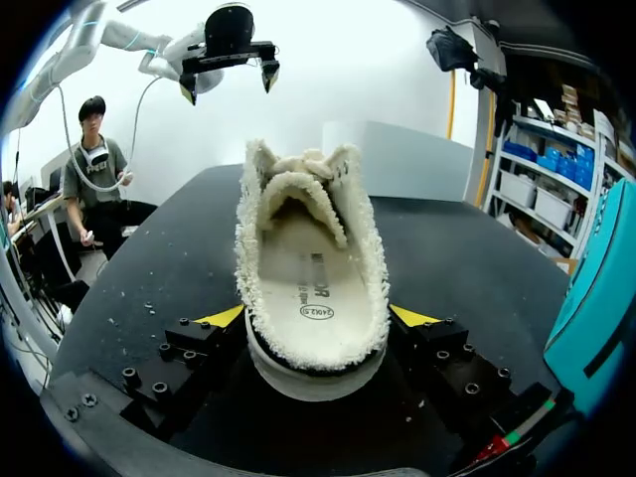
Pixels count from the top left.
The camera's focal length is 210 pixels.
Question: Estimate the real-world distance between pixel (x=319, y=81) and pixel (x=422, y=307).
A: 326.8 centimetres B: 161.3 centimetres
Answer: B

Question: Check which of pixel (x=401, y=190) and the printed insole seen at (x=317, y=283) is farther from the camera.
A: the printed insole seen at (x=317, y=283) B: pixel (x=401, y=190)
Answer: B

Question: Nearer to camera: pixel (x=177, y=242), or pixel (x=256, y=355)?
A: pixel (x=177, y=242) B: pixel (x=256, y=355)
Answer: B

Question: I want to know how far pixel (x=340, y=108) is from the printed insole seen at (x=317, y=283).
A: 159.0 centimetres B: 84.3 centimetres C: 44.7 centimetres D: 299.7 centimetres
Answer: A

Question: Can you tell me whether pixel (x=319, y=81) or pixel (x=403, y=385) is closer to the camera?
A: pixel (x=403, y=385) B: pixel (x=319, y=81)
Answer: A

